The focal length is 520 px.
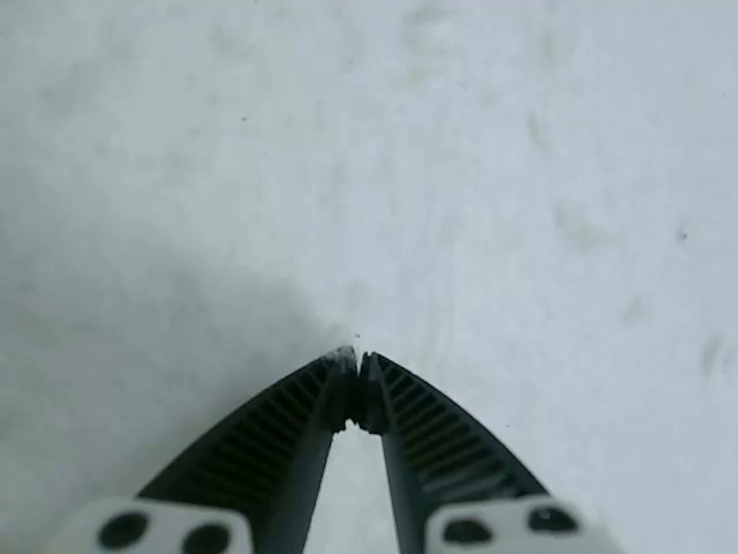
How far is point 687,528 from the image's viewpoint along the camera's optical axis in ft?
0.581

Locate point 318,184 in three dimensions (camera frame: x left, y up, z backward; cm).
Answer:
(1.6, 2.5, -13.8)

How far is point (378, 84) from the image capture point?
0.474ft

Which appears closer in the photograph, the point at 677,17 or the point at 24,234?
the point at 24,234

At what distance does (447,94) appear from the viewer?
15.1cm

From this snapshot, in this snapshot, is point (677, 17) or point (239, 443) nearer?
point (239, 443)

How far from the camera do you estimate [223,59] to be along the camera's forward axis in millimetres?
131

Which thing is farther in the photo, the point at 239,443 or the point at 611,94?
the point at 611,94

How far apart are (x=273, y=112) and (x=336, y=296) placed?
1.99 inches

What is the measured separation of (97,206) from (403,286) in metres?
0.079

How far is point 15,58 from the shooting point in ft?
0.381

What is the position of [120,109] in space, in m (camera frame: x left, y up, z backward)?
(0.061, 0.040, -0.123)

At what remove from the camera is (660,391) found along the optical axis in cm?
17.4

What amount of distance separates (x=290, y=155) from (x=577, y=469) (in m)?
0.128

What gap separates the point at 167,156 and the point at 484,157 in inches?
3.45

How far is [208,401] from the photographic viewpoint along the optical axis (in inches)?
5.05

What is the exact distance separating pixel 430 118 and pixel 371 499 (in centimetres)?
10.7

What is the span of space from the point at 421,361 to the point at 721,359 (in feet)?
0.377

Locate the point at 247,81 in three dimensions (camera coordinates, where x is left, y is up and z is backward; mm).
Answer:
(34, 50, -134)

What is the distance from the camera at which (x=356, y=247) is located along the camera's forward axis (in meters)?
0.141

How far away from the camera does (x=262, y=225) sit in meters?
0.133
